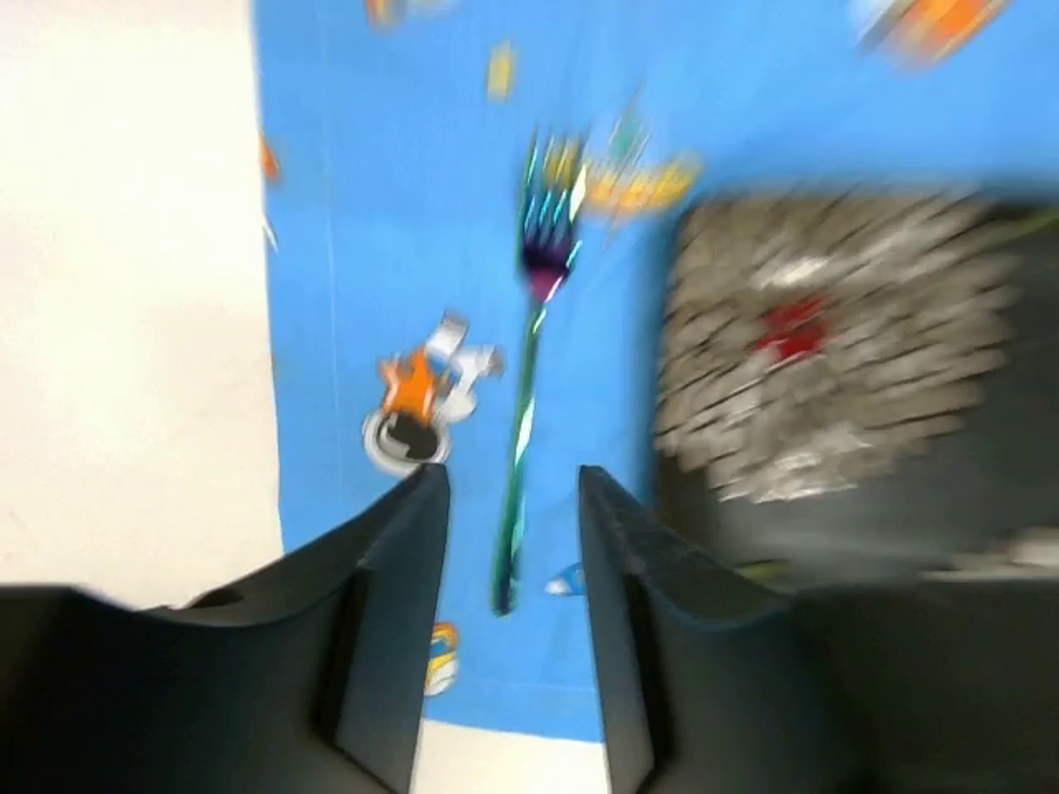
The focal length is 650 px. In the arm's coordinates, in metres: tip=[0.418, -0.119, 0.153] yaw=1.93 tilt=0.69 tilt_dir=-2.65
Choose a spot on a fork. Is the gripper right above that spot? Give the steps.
Fork: pixel (553, 181)
Going straight down, the gripper lands at: (555, 381)
Gap right in the image ≈ 0.001 m
Gap up in the image ≈ 0.082 m
Image right, in the arm's axes = (cos(yaw), sin(yaw)) = (cos(1.93), sin(1.93)) = (-0.352, 0.936)
Image up, in the arm's axes = (-sin(yaw), cos(yaw)) = (-0.936, -0.352)
Move = gap right × image right + gap up × image up = 0.001 × (-0.352, 0.936) + 0.082 × (-0.936, -0.352) = (-0.077, -0.028) m
Goal = tip + move = (0.418, -0.119) + (-0.077, -0.028) = (0.341, -0.147) m
Distance to move = √((-0.077)² + (-0.028)²) = 0.082 m
Lined up (within 0.02 m)? 0.082 ≥ 0.02, so no
